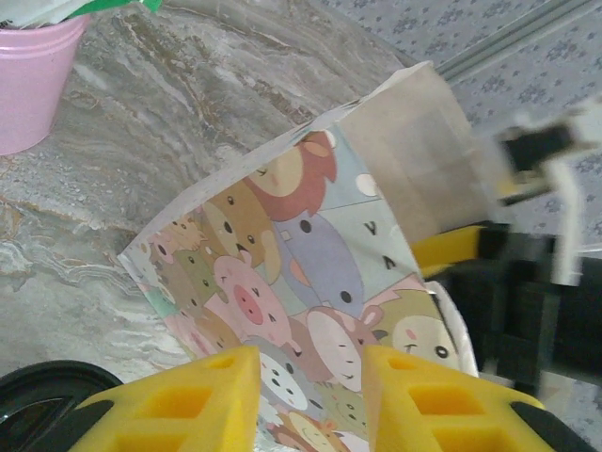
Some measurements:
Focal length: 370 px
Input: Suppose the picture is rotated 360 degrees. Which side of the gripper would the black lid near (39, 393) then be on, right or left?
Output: left
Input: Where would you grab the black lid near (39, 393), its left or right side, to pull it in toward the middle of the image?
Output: right
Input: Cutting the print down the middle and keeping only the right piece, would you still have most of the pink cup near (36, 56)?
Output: no
